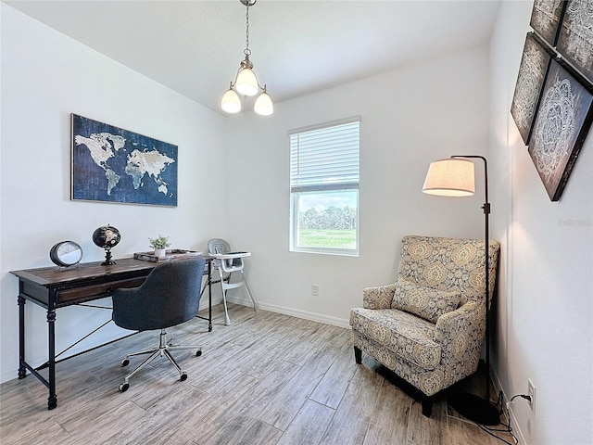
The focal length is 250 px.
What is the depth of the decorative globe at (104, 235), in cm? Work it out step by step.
Edges: (91, 237), (121, 237)
Real span ≈ 25.9 cm
Span in the image = 121 − 91 = 30 px
Depth = focal length × real span / span in the image = 250 × 25.9 / 30 = 215.8 cm
